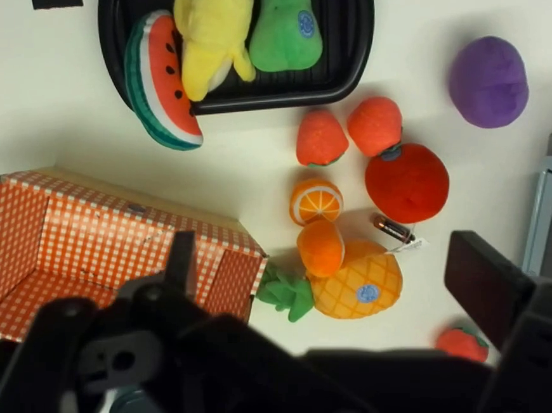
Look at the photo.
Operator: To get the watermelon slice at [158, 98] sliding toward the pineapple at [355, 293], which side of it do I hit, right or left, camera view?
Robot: Left.
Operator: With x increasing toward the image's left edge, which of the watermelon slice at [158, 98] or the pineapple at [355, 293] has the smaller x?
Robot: The pineapple.
